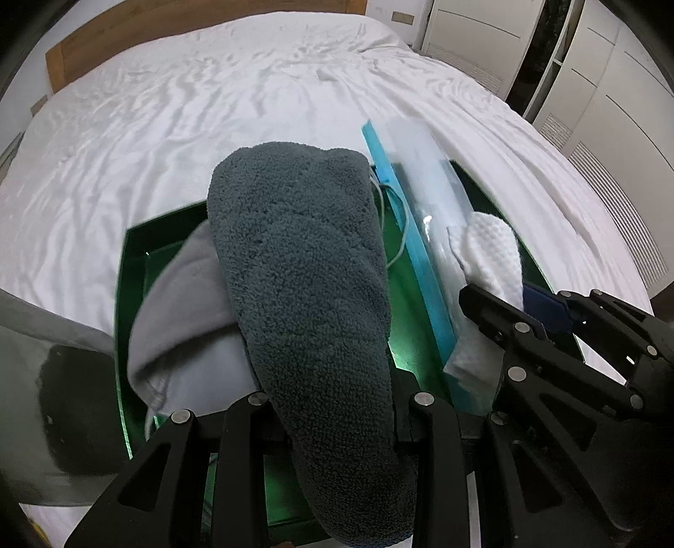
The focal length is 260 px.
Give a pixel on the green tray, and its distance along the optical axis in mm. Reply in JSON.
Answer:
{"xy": [130, 252], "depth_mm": 160}

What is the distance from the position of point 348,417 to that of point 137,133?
1.465ft

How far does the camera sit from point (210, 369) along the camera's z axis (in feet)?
0.425

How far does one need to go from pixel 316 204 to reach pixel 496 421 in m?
0.091

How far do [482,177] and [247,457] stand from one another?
31.3 centimetres

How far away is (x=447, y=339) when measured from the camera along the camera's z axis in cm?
15.6

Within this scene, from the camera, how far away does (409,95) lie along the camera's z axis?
34.7cm

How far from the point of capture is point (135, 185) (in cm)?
20.5

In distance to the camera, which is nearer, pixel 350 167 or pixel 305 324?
pixel 305 324

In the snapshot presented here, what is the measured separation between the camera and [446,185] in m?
0.196

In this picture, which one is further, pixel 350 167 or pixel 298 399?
pixel 350 167

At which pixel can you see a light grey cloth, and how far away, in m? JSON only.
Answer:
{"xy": [177, 320], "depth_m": 0.124}

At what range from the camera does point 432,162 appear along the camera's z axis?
20.5 centimetres

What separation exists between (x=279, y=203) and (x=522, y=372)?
10.0 cm

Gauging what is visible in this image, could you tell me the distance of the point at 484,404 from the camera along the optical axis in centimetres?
12.4

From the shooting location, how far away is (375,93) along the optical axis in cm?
34.7

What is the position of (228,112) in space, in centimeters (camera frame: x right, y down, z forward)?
(-15.0, -24.3, 28.3)

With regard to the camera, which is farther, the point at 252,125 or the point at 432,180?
the point at 252,125

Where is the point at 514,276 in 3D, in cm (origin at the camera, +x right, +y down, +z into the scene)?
(9.8, -0.5, 11.9)

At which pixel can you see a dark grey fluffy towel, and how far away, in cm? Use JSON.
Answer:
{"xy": [303, 287], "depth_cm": 7.3}
